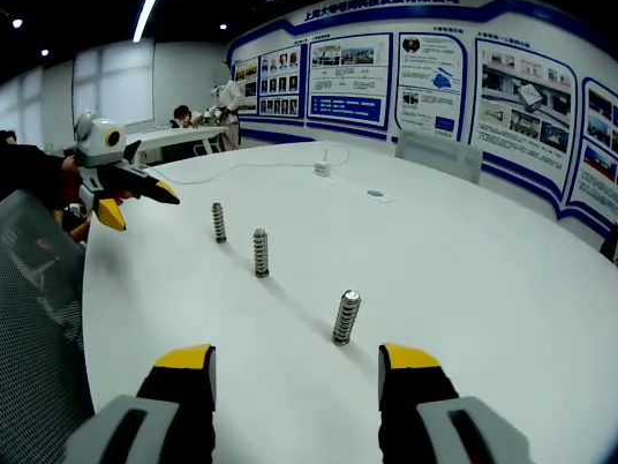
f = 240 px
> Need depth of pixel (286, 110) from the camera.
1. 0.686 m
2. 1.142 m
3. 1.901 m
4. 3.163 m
4
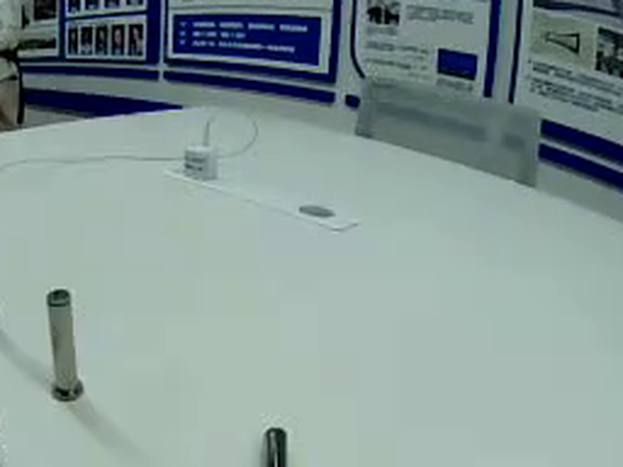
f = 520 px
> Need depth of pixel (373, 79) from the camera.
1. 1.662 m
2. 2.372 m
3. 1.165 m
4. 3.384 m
3
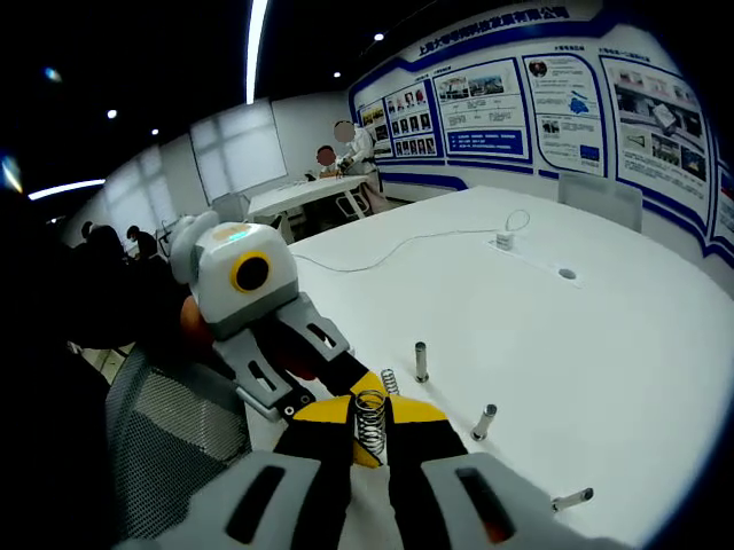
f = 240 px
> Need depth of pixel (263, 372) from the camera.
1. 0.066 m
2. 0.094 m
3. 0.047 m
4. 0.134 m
4
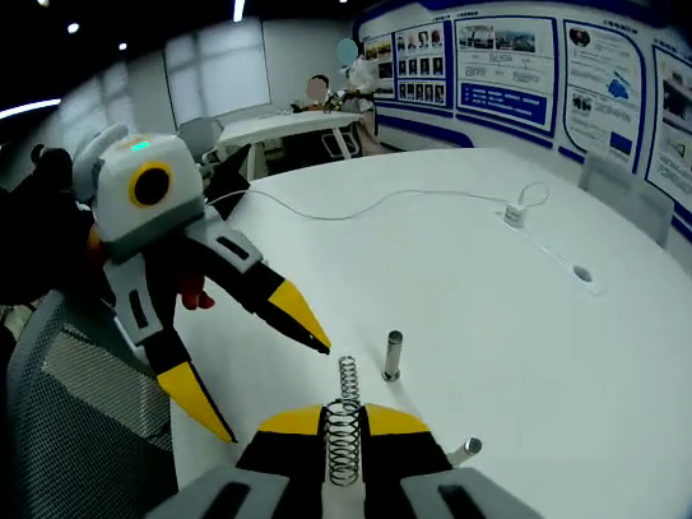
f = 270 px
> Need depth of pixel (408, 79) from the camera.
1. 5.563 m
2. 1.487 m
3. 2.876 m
3
